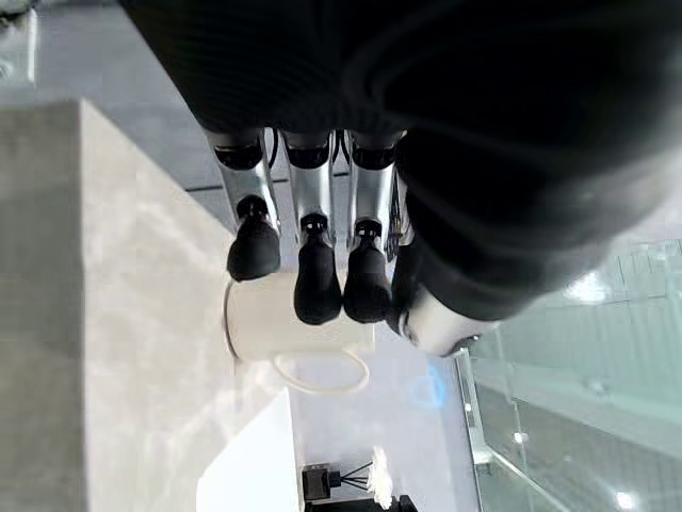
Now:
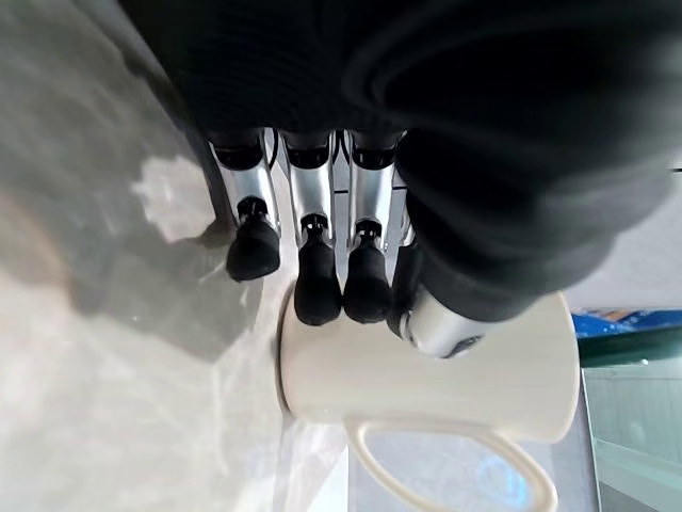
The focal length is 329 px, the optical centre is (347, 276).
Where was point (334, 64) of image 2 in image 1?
on the gripper
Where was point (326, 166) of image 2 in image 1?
on the gripper
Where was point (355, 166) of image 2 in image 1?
on the gripper
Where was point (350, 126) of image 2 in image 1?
on the gripper
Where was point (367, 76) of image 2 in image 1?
on the gripper
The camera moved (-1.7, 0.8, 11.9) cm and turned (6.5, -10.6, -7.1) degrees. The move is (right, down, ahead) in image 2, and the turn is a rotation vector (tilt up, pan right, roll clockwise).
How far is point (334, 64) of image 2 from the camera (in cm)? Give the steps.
Same point in image 1: it moves with the camera, so can't triangulate
Estimated depth ≈ 6.7 cm
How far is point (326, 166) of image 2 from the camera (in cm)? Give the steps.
Same point in image 1: it moves with the camera, so can't triangulate
Estimated depth ≈ 13.3 cm
